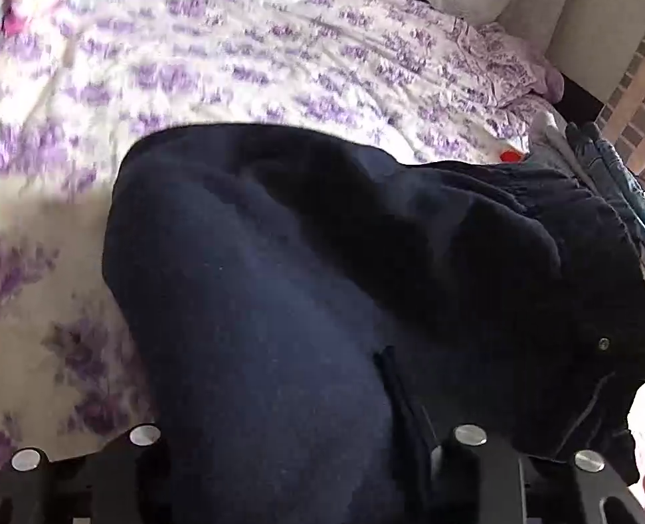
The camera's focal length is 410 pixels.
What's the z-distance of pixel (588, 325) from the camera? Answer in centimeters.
Looks like 14.6 cm.
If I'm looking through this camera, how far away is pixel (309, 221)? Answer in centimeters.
Its depth is about 15.5 cm.
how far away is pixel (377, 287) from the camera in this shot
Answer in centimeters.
Close to 14.9 cm.
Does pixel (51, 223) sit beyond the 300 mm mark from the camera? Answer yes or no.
no
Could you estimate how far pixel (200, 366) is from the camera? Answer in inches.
Roughly 3.6 in from the viewpoint.
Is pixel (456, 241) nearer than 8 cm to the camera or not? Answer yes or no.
no
